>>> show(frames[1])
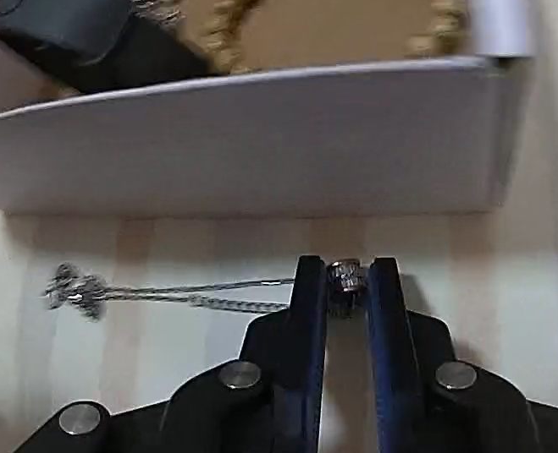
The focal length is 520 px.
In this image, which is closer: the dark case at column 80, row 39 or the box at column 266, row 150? The box
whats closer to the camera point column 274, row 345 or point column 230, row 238 Point column 274, row 345
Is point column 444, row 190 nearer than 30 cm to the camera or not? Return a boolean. True
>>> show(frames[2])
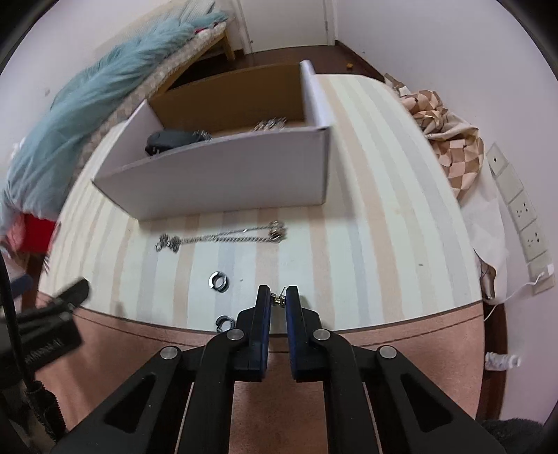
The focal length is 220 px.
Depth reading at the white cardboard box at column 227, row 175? 13.0 cm
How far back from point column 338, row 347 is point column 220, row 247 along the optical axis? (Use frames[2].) 9.0 cm
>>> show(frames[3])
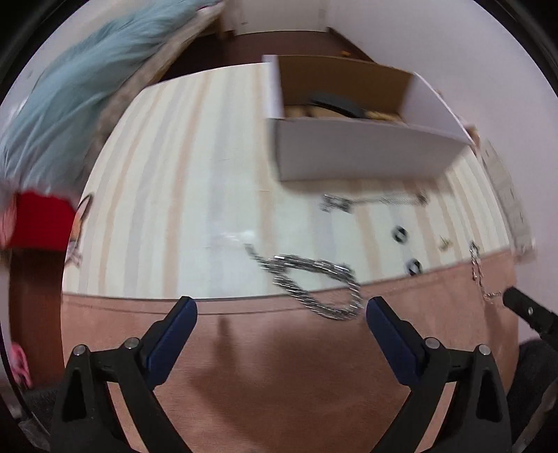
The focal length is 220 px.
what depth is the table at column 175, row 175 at 19.0 cm
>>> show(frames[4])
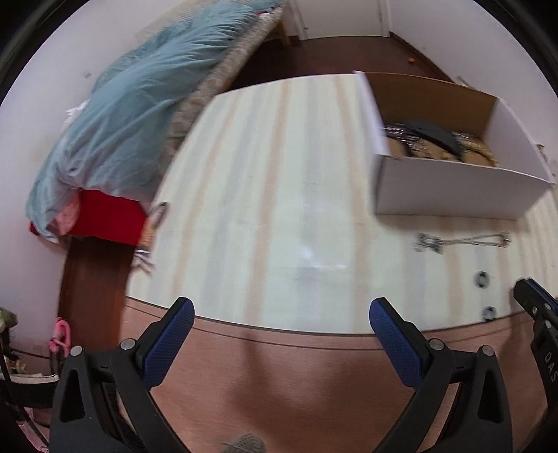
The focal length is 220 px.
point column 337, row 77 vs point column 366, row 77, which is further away Point column 337, row 77
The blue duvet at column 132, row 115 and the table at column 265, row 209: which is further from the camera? The blue duvet
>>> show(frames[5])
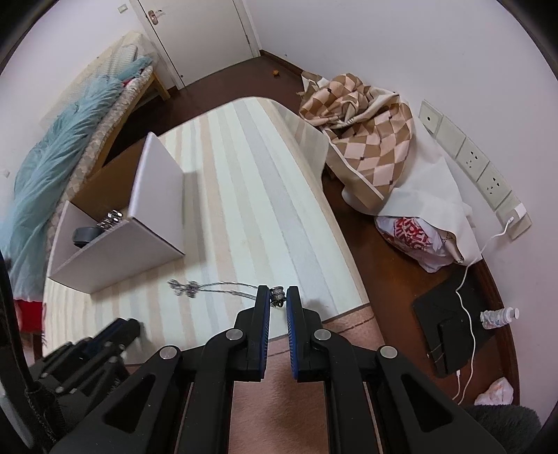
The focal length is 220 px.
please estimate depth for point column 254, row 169 21.5 cm
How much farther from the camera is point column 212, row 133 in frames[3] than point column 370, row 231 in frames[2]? 6.5 cm
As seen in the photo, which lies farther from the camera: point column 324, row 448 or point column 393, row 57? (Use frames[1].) Point column 393, row 57
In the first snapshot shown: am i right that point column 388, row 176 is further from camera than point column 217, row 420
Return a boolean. True
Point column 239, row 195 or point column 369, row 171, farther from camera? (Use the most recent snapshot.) Point column 369, row 171
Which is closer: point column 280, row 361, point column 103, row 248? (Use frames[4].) Point column 280, row 361
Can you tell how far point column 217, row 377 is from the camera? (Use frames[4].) 14.6 cm
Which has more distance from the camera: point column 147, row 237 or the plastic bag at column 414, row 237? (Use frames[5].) The plastic bag at column 414, row 237
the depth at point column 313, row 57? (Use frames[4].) 120.1 cm
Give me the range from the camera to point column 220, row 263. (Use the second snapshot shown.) 15.1 cm
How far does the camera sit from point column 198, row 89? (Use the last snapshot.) 153.4 cm
